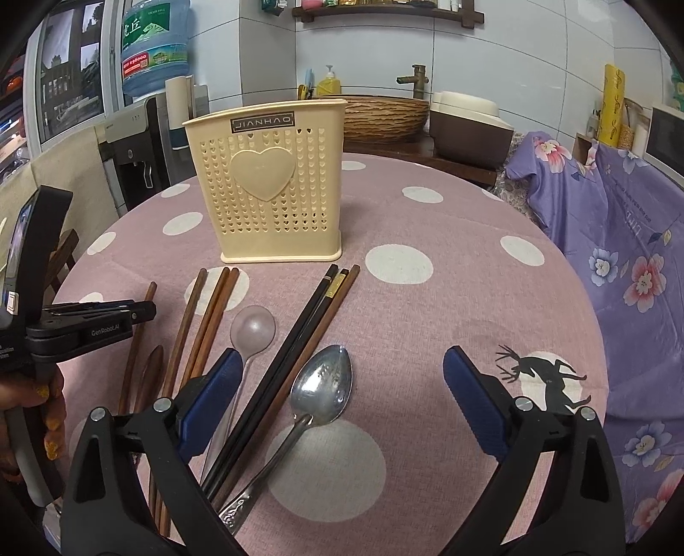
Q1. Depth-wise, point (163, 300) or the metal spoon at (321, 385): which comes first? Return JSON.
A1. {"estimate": "metal spoon at (321, 385)"}

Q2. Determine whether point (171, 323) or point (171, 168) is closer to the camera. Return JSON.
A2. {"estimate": "point (171, 323)"}

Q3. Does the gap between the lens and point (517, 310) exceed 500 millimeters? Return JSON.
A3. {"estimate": false}

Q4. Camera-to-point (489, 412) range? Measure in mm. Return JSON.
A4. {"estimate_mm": 69}

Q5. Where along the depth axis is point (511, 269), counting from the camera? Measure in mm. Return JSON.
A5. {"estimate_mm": 260}

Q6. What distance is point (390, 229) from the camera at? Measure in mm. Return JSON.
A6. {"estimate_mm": 316}

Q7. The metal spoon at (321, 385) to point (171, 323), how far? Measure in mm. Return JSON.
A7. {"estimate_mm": 152}

